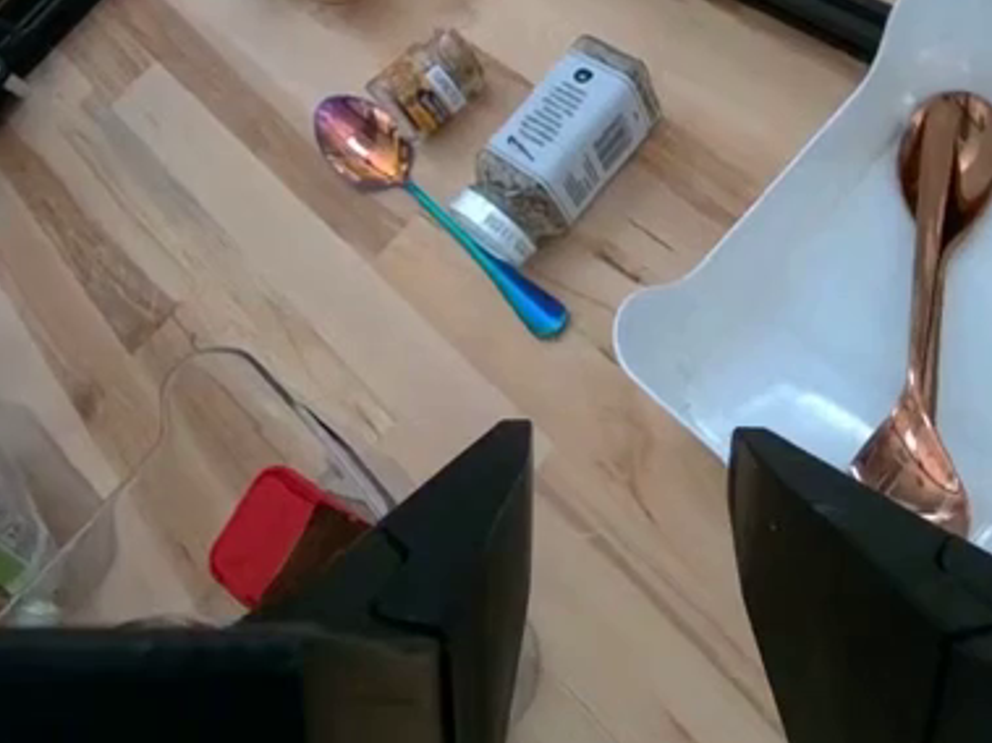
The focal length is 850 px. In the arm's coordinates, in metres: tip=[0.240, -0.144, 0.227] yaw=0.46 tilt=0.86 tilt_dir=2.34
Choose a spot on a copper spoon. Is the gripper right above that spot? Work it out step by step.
Copper spoon: pixel (927, 299)
Going straight down, the gripper lands at: (799, 634)
Offset right in the image ~ 0.064 m
Offset up in the image ~ 0.117 m
Image right, in the arm's axes = (cos(yaw), sin(yaw)) = (cos(0.46), sin(0.46)) = (0.896, 0.444)
Image up, in the arm's axes = (-sin(yaw), cos(yaw)) = (-0.444, 0.896)
Move = offset right * image right + offset up * image up = 0.064 * (0.896, 0.444) + 0.117 * (-0.444, 0.896) = (0.005, 0.133) m
Target = tip + move = (0.240, -0.144) + (0.005, 0.133) = (0.245, -0.011) m
Distance to move = sqrt(0.005**2 + 0.133**2) = 0.133 m
Lined up (within 0.02 m)? 0.133 >= 0.02, so no
